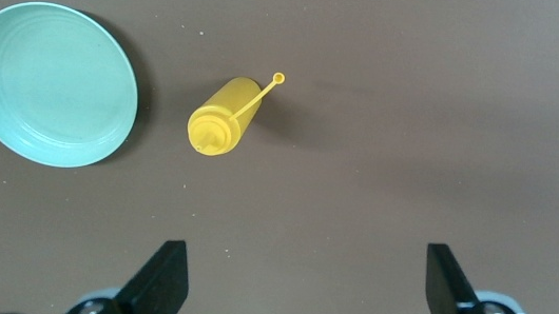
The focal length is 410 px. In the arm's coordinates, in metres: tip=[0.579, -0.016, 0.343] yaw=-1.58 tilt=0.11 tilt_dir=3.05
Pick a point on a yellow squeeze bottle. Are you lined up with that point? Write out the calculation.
Yellow squeeze bottle: pixel (216, 125)
Going straight down, the gripper lands at: (329, 90)
Error right in the image ≈ -0.095 m
Error up in the image ≈ -0.003 m
Image right, in the arm's axes = (cos(yaw), sin(yaw)) = (cos(-1.58), sin(-1.58)) = (-0.009, -1.000)
Image up, in the arm's axes = (-sin(yaw), cos(yaw)) = (1.000, -0.009)
Move = error right × image right + error up × image up = -0.095 × (-0.009, -1.000) + (-0.003) × (1.000, -0.009) = (-0.002, 0.095) m
New position = tip + move = (0.579, -0.016) + (-0.002, 0.095) = (0.577, 0.079) m
Distance to move = √((-0.002)² + 0.095²) = 0.095 m
Lined up (within 0.02 m)? 0.095 ≥ 0.02, so no
